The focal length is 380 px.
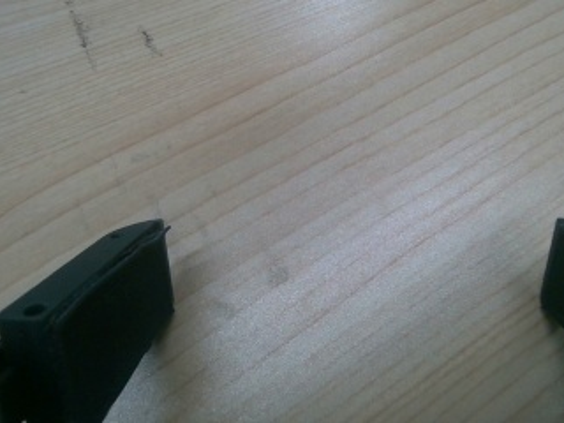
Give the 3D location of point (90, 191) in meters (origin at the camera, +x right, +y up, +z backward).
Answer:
(-0.056, 0.006, -0.117)

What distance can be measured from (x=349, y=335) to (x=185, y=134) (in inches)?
3.07

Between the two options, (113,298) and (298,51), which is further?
(298,51)

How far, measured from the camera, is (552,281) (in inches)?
3.16

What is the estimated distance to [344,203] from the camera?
0.108 metres

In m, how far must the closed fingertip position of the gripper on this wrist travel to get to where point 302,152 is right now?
0.029

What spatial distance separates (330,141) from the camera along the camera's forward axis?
0.117m

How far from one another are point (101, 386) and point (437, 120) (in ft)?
0.364

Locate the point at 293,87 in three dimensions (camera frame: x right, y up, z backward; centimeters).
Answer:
(0.4, 4.2, -12.8)

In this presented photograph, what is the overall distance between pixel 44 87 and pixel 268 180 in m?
0.087

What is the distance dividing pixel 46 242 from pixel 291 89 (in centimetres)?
8.6

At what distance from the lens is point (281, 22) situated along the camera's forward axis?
0.144 m

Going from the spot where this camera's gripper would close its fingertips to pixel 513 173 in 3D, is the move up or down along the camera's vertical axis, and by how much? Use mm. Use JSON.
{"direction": "up", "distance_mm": 19}

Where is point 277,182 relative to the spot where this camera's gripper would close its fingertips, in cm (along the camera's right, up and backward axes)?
(-2.1, 1.6, 0.0)

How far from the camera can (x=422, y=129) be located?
117 mm

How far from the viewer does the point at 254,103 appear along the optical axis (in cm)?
12.7

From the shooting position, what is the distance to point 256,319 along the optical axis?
0.096m

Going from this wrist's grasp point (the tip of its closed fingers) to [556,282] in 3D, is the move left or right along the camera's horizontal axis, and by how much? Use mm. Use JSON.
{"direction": "right", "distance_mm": 39}

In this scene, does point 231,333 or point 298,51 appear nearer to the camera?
point 231,333

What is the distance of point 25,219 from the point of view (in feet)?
0.376

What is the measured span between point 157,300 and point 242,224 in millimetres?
33

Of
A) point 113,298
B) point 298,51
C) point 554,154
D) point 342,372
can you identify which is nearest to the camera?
point 113,298

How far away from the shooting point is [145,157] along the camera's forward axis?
12.1 centimetres

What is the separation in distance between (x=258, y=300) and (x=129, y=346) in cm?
3.4

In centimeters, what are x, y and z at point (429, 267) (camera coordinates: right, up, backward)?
(3.9, -1.5, -9.7)

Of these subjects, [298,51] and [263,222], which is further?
[298,51]

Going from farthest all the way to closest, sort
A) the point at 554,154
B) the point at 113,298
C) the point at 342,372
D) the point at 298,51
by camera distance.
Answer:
the point at 298,51 → the point at 554,154 → the point at 342,372 → the point at 113,298
